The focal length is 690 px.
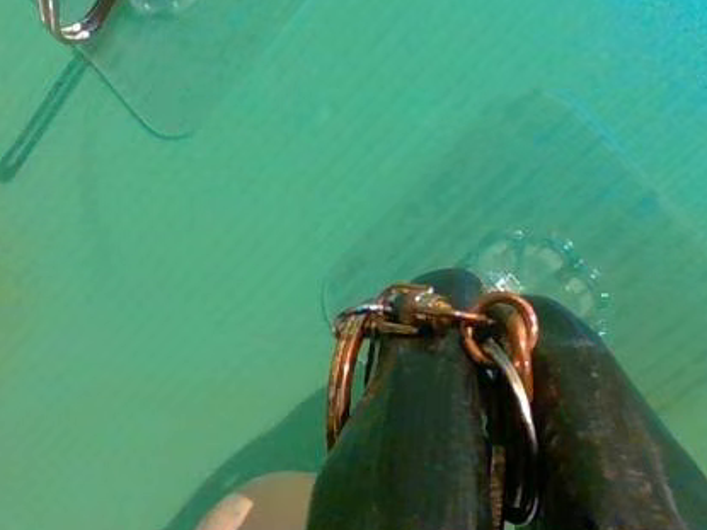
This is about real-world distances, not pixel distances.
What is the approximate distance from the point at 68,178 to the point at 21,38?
37 mm

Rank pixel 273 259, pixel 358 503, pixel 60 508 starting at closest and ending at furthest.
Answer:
pixel 358 503 < pixel 273 259 < pixel 60 508

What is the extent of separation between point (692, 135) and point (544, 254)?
3.2 centimetres

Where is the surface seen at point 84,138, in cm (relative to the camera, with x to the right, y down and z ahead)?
(-6.5, -3.0, 17.3)

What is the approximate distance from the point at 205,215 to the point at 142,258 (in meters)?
0.02

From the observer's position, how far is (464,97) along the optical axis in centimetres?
12.5

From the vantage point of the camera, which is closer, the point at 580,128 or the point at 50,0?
the point at 580,128

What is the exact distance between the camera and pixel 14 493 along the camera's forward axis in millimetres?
203

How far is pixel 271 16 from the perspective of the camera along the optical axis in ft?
0.47

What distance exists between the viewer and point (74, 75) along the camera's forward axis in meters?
0.17

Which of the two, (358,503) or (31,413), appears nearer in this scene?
(358,503)

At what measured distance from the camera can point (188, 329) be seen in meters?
0.16

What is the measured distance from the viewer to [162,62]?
0.519 feet

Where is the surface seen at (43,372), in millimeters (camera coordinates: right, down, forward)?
(-82, 29, 191)

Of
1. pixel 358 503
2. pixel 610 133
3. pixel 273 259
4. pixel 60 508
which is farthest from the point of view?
pixel 60 508

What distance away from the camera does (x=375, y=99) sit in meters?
0.13

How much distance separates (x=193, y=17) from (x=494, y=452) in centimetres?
11.9

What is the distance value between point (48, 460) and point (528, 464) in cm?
16.3

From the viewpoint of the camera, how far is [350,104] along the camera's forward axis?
137 mm

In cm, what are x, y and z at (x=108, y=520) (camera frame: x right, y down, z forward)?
(-6.4, 6.7, 18.4)

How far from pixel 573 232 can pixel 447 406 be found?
6.0 cm

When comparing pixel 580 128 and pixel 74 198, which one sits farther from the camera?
pixel 74 198

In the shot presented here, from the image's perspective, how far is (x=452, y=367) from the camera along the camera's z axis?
75 mm
